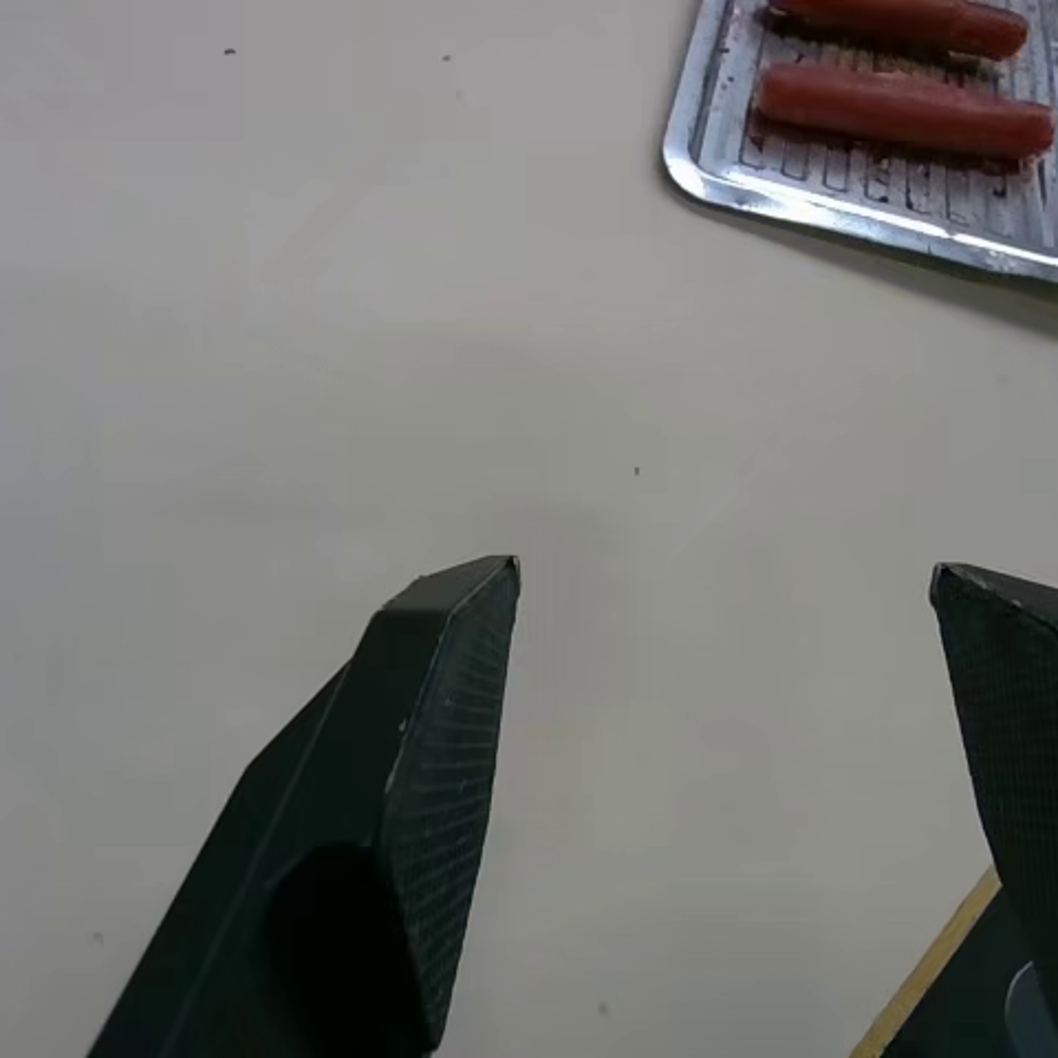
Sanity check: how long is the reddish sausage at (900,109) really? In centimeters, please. 7.9 cm.
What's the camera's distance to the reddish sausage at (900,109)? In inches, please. 8.8 in.
